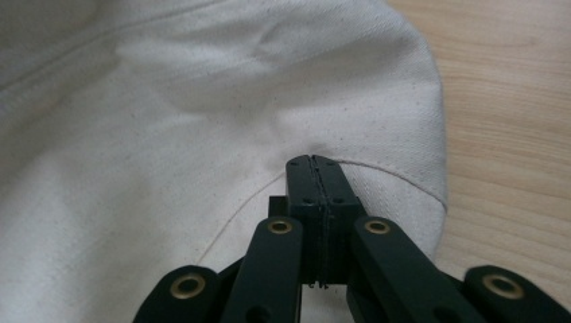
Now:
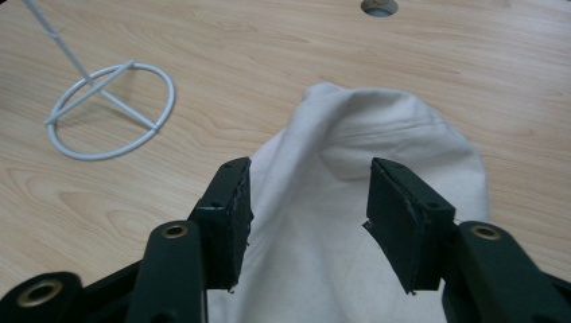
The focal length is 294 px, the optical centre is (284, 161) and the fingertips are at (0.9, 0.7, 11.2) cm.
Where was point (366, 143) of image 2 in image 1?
[203, 26]
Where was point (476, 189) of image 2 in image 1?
[420, 110]
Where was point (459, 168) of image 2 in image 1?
[394, 78]
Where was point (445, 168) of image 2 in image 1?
[369, 81]
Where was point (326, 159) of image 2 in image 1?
[134, 64]
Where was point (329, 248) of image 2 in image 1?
[162, 230]
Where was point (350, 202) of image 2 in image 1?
[211, 151]
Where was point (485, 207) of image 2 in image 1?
[436, 145]
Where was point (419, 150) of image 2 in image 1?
[304, 34]
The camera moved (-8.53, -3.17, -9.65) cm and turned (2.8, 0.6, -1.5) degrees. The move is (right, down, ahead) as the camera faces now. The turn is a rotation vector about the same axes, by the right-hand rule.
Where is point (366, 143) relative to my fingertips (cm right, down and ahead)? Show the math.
Same point in image 1: (203, 26)
Lens distortion: small
Corrected for the turn = (203, 26) rotated by (-2.8, -0.6, 1.5) degrees = (205, 41)
Parallax in x = 205 - 366 = -161 px
Pixels from centre = 205 - 284 = -79 px
Depth = (focal length * move right - pixels from centre * move ahead) / parallax = (294 * (-8.53) - (-79) * (-9.65)) / (-161) = (-2507.82 - 762.35) / (-161) = -3270.17 / (-161) = 20.3 cm
Right of the camera = (x - centre x) * depth / focal length = (366 - 284) * 20.3 / 294 = 5.7 cm
Down from the camera = (y - centre y) * depth / focal length = (143 - 161) * 20.3 / 294 = -1.2 cm
Offset = (right, down, depth) - fingertips = (5.7, -1.2, 20.3) - (0.9, 0.7, 11.2) = (4.8, -1.9, 9.1) cm
Would the fingertips close on that exact spot? no
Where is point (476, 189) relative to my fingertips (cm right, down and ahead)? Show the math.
Same point in image 1: (420, 110)
Lens distortion: small
Corrected for the turn = (420, 110) rotated by (-2.8, -0.6, 1.5) degrees = (416, 128)
Parallax in y = 128 - 189 = -61 px
Pixels from centre = 128 - 161 = -33 px
Depth = (focal length * move down - pixels from centre * move ahead) / parallax = (294 * (-3.17) - (-33) * (-9.65)) / (-61) = (-931.98 - 318.45) / (-61) = -1250.43 / (-61) = 20.5 cm
Right of the camera = (x - centre x) * depth / focal length = (476 - 284) * 20.5 / 294 = 13.4 cm
Down from the camera = (y - centre y) * depth / focal length = (189 - 161) * 20.5 / 294 = 2.0 cm
Offset = (right, down, depth) - fingertips = (13.4, 2.0, 20.5) - (0.9, 0.7, 11.2) = (12.5, 1.3, 9.3) cm
Would the fingertips close on that exact spot? no
